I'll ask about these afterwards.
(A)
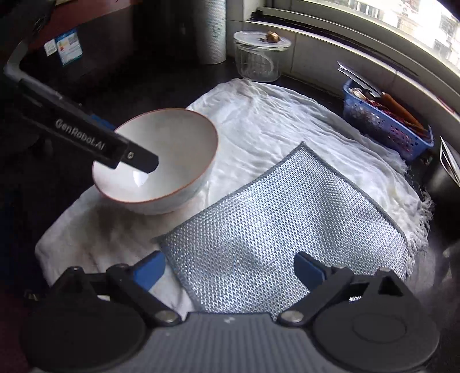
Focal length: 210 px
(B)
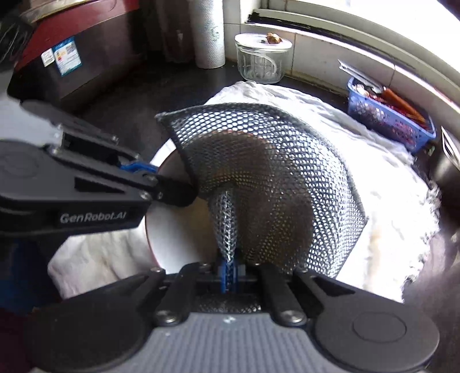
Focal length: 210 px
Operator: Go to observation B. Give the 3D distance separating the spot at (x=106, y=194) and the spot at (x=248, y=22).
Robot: It comes to 49.4cm.
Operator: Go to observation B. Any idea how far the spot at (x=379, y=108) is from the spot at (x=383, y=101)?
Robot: Best guess: 4.8cm.
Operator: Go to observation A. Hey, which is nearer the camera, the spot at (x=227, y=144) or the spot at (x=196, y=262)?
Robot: I'd say the spot at (x=196, y=262).
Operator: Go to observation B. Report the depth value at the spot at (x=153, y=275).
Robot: 8.1cm or so.
